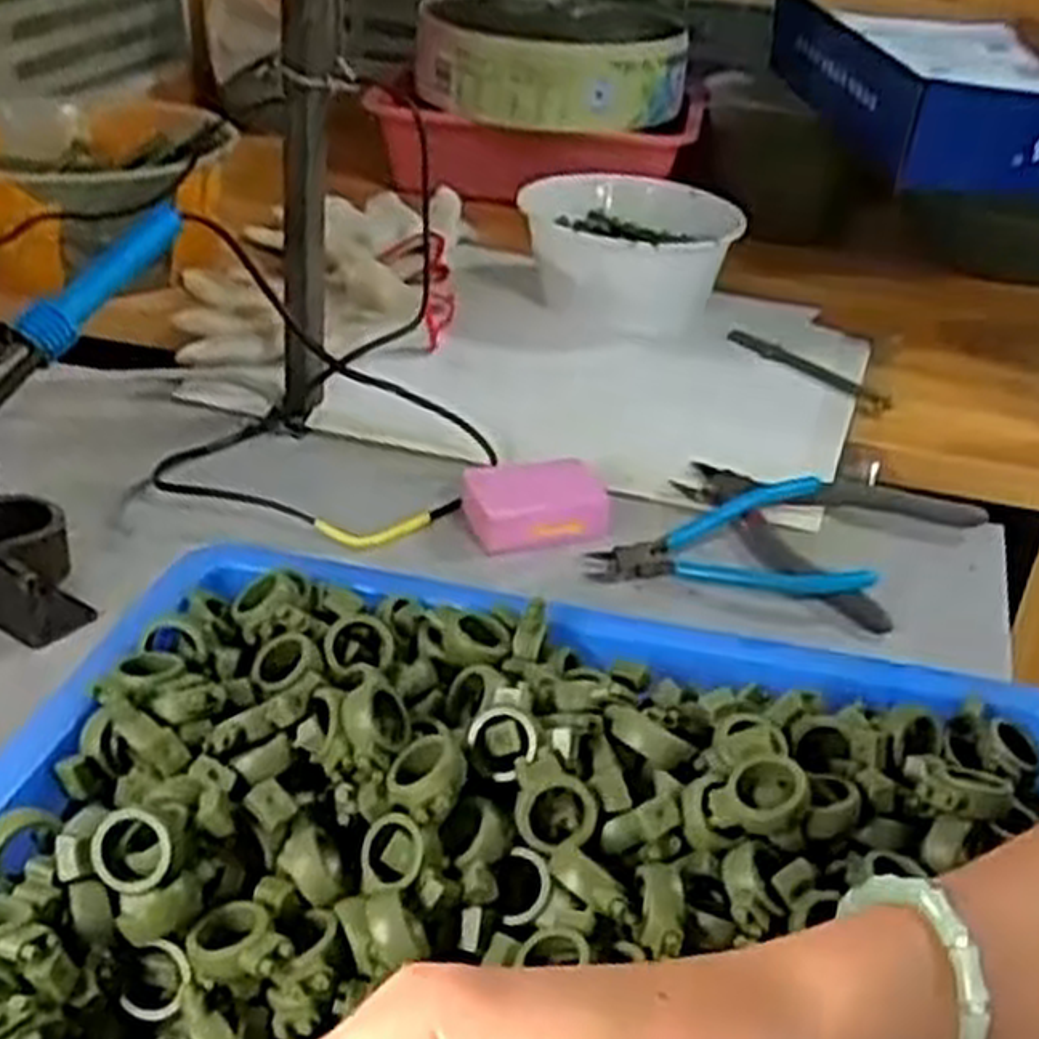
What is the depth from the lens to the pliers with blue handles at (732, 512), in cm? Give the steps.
Edge pixels: (590, 573), (874, 575)
Real size across the view: about 16.0 cm
Size in pixels = sqrt((874 - 590)^2 + (575 - 573)^2) = 284 px
Focal length: about 1250 px
Distance from the camera = focal length * real size / size in pixels = 1250 * 16.0 / 284 = 70.4 cm
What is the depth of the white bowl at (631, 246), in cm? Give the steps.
Edge pixels: (527, 229), (746, 229)
Real size across the view: about 17.1 cm
Size in pixels = 746 - 527 = 219 px
Distance from the camera = focal length * real size / size in pixels = 1250 * 17.1 / 219 = 97.6 cm
